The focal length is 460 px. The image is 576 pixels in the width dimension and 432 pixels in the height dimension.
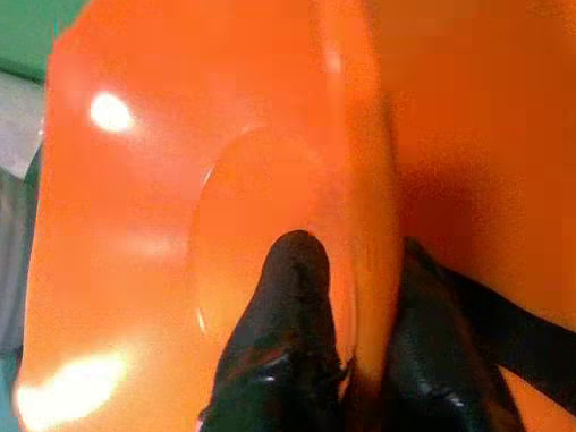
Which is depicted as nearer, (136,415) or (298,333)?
(298,333)

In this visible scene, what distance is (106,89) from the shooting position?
18.1cm

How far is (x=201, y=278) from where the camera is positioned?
0.18m

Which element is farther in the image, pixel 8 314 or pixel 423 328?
pixel 8 314

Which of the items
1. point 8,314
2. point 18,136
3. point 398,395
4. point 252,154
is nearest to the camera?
point 398,395

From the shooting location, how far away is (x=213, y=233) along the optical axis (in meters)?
0.17

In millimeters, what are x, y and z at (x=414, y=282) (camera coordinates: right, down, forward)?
(18, 10, 66)

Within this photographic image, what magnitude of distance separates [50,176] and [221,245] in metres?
0.08

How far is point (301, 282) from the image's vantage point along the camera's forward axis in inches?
2.74

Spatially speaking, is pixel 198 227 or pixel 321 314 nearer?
pixel 321 314

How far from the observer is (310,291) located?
0.227 ft

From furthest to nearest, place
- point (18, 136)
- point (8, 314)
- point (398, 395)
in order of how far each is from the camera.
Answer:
point (18, 136)
point (8, 314)
point (398, 395)

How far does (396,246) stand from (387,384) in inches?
0.75

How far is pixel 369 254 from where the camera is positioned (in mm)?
65

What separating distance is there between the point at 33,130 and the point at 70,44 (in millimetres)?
338

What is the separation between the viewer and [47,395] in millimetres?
188

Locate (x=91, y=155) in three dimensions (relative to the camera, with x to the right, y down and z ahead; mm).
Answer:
(-80, -25, 191)

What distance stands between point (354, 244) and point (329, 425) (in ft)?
0.08

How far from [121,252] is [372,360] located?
0.15 metres

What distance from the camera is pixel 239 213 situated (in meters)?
0.16

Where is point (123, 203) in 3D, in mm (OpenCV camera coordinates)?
(-68, -5, 192)

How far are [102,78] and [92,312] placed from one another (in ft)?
0.31

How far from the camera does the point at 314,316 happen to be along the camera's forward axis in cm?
6.6
